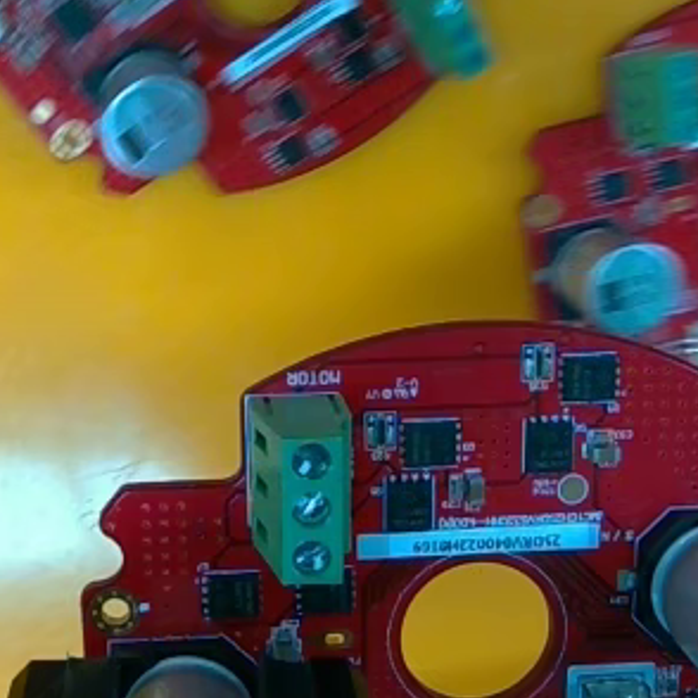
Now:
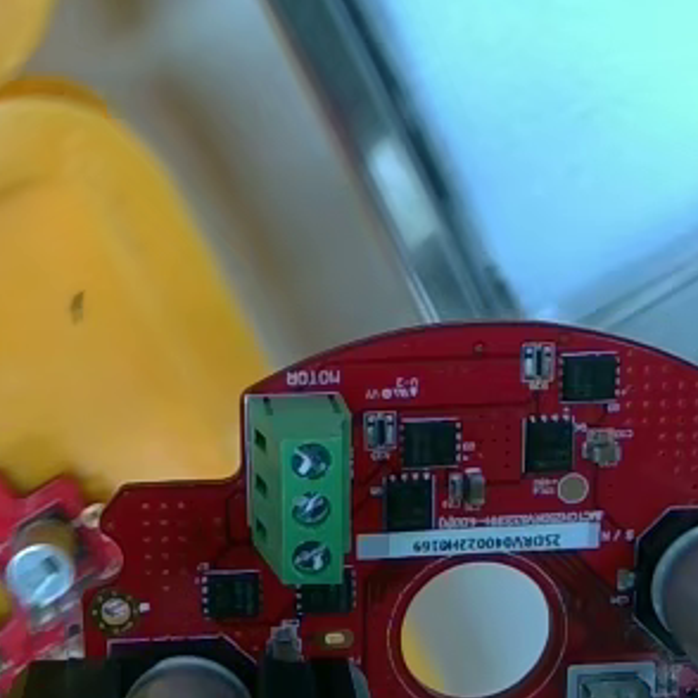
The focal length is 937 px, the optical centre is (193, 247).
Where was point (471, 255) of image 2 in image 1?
out of view
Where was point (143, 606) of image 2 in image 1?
moved
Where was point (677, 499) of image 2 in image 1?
moved
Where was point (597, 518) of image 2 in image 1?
moved
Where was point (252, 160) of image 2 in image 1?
out of view
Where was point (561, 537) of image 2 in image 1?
moved
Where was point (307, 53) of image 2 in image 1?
out of view
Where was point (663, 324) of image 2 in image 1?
out of view
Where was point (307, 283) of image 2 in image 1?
out of view
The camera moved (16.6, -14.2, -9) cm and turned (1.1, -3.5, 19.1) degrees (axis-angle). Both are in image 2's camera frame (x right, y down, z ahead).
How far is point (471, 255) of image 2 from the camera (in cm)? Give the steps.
Same point in image 1: out of view, so can't triangulate
Estimated depth ≈ 24.1 cm
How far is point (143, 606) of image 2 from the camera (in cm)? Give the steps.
Same point in image 1: it moved, so can't triangulate
Estimated depth ≈ 11.4 cm
